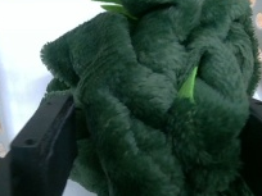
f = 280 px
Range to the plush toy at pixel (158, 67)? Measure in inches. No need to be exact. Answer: I'd estimate 3 in.
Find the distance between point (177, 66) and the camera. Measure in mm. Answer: 90 mm, roughly.
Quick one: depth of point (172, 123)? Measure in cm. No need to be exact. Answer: The depth is 8 cm.
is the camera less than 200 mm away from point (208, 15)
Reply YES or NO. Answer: YES
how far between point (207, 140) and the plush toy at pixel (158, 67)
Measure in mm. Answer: approx 27 mm
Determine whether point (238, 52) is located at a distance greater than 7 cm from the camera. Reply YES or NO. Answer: YES
